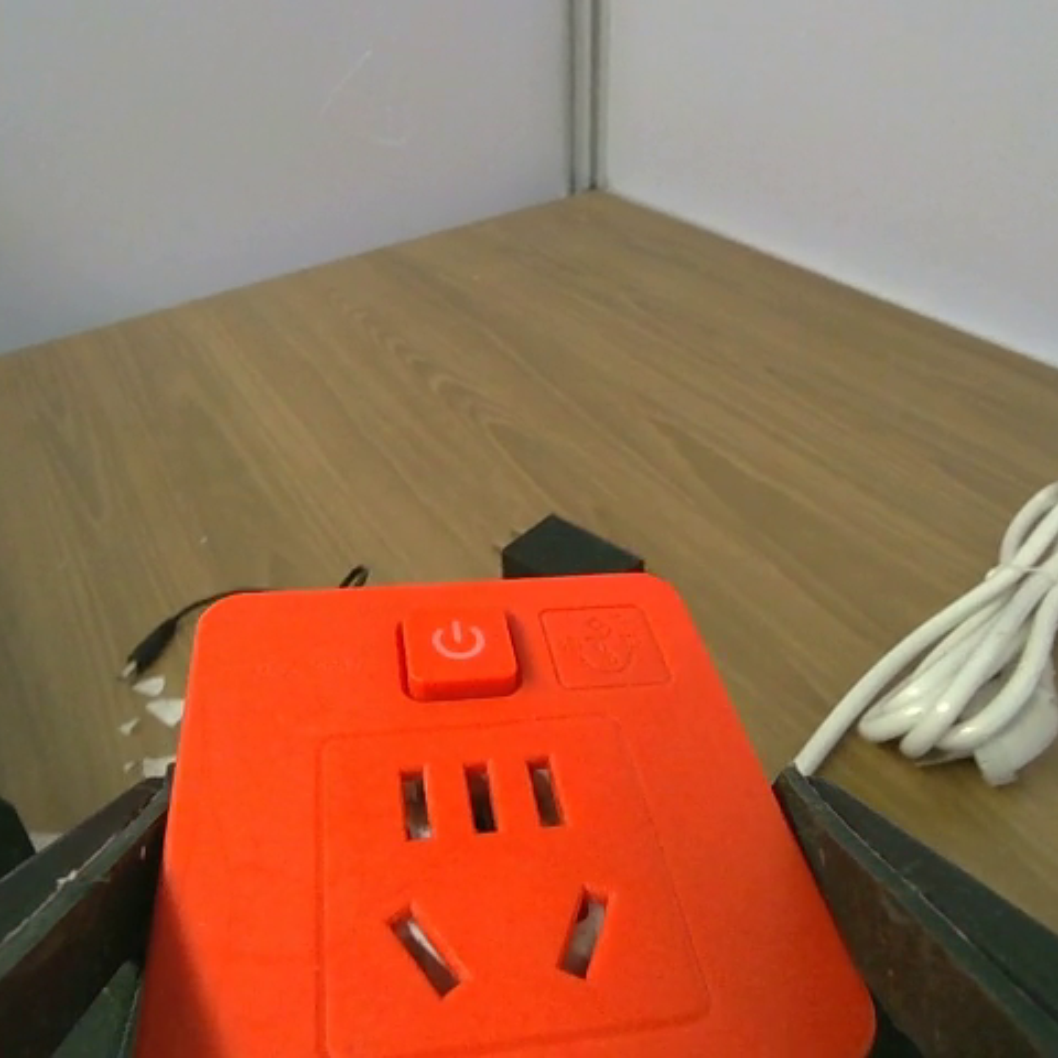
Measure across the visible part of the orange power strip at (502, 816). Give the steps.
Physical span: about 5.7 cm
Endpoints: (170, 816), (781, 816)
Apparent span = 781 - 170 = 611 px
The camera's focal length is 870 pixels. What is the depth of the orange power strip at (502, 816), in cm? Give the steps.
Depth = focal length * physical span / apparent span = 870 * 5.7 / 611 = 8.1 cm
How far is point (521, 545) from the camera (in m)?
0.356
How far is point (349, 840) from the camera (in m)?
0.076
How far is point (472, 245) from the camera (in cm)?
69.7
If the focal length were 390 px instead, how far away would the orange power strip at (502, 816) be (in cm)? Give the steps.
Depth = focal length * physical span / apparent span = 390 * 5.7 / 611 = 3.6 cm
